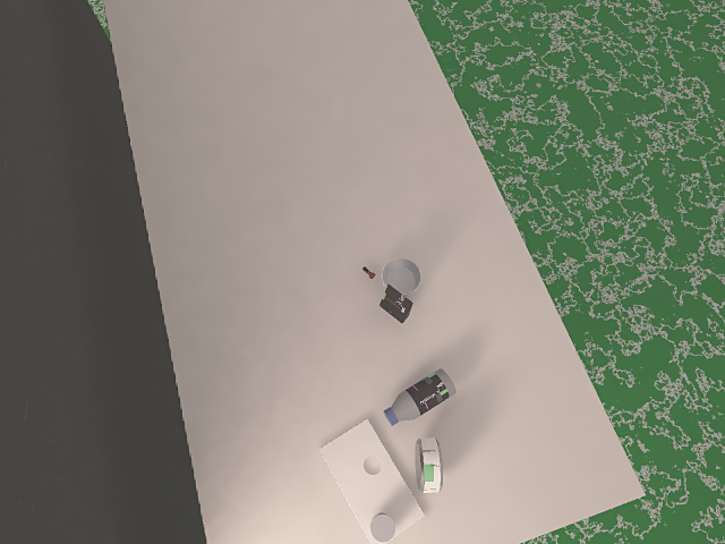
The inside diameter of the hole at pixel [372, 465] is 3.1cm.
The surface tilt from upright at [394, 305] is 14°.
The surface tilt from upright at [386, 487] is 90°.
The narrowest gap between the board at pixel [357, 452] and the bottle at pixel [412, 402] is 2.9cm.
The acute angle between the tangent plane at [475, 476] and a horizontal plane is 0°.
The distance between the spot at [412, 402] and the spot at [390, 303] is 18.9cm.
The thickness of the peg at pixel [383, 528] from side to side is 3.9cm.
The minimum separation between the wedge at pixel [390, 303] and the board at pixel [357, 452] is 18.9cm.
